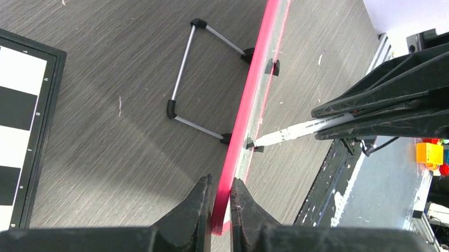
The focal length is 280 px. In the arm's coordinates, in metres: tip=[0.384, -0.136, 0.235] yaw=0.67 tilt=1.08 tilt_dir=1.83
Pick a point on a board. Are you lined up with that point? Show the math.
Board: pixel (9, 67)
Where the gripper would land if lowered vertically: (111, 175)
Offset right in the picture ≈ -0.100 m
Offset up in the picture ≈ 0.101 m
Picture right, in the arm's axes = (cos(yaw), sin(yaw)) = (cos(0.67), sin(0.67)) = (0.784, 0.621)
Picture up, in the arm's axes = (-sin(yaw), cos(yaw)) = (-0.621, 0.784)
Move = offset right × picture right + offset up × picture up = -0.100 × (0.784, 0.621) + 0.101 × (-0.621, 0.784) = (-0.141, 0.017) m
Target = tip + move = (0.384, -0.136) + (-0.141, 0.017) = (0.243, -0.119) m
Length of the move = √((-0.141)² + 0.017²) = 0.142 m
Lined up (within 0.02 m)? 0.142 ≥ 0.02, so no
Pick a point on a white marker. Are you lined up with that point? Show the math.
White marker: pixel (305, 129)
Where the gripper would land if lowered vertically: (111, 175)
Offset right in the picture ≈ 0.080 m
Offset up in the picture ≈ 0.037 m
Picture right, in the arm's axes = (cos(yaw), sin(yaw)) = (cos(0.67), sin(0.67)) = (0.784, 0.621)
Picture up, in the arm's axes = (-sin(yaw), cos(yaw)) = (-0.621, 0.784)
Move = offset right × picture right + offset up × picture up = 0.080 × (0.784, 0.621) + 0.037 × (-0.621, 0.784) = (0.040, 0.079) m
Target = tip + move = (0.384, -0.136) + (0.040, 0.079) = (0.424, -0.057) m
Length of the move = √(0.040² + 0.079²) = 0.089 m
Lined up (within 0.02 m)? 0.089 ≥ 0.02, so no
